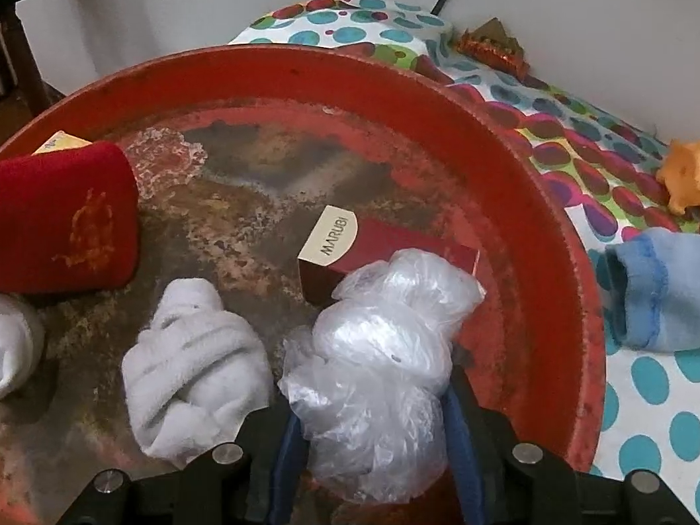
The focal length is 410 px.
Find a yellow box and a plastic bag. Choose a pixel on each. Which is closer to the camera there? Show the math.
Yellow box: pixel (62, 141), depth ≈ 17.3 cm
Plastic bag: pixel (363, 383), depth ≈ 9.8 cm
Depths: 9.8 < 17.3
Answer: plastic bag
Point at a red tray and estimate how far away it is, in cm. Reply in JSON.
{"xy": [238, 141], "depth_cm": 22.1}
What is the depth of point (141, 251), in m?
0.172
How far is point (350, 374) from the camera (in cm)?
10.0
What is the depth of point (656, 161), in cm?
25.2
